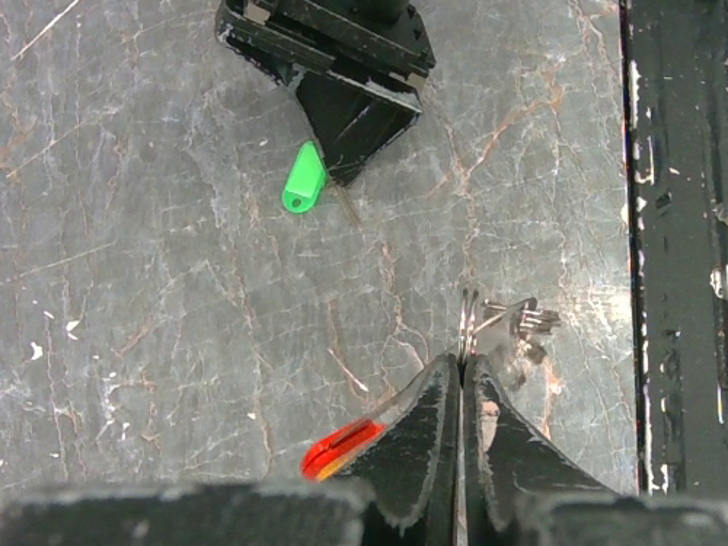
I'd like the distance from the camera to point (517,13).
39.9 centimetres

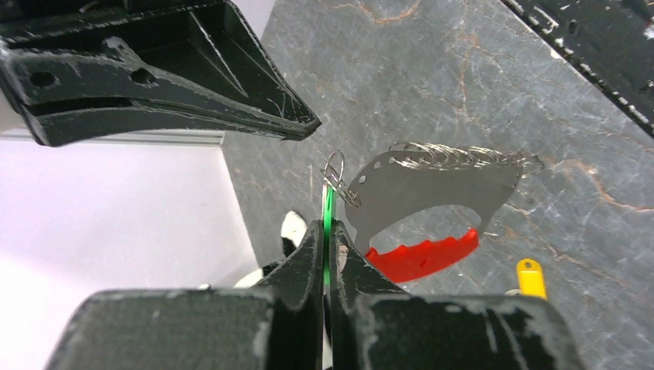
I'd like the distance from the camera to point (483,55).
35.0 centimetres

